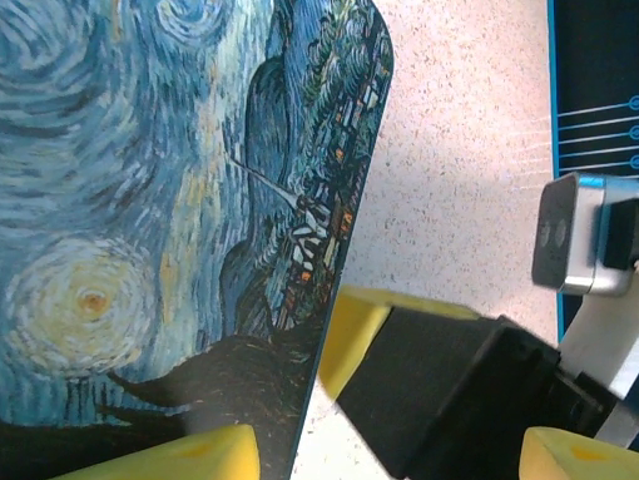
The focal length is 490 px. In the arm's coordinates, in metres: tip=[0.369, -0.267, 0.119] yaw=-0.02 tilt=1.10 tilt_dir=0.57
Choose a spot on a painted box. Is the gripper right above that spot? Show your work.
Painted box: at (132, 161)
Spot straight below the gripper: (263, 426)
Offset right in the image ~ -0.034 m
Offset up in the image ~ 0.053 m
Image right, in the arm's axes = (cos(yaw), sin(yaw)) = (cos(-0.02), sin(-0.02)) = (1.000, -0.020)
Image up, in the arm's axes = (-sin(yaw), cos(yaw)) = (0.020, 1.000)
Move = offset right * image right + offset up * image up = -0.034 * (1.000, -0.020) + 0.053 * (0.020, 1.000) = (-0.033, 0.054) m
New position = tip + move = (0.369, -0.267) + (-0.033, 0.054) = (0.336, -0.213) m
Length of the move = sqrt((-0.033)**2 + 0.054**2) = 0.063 m
Lined up (within 0.02 m)? 0.063 >= 0.02, so no
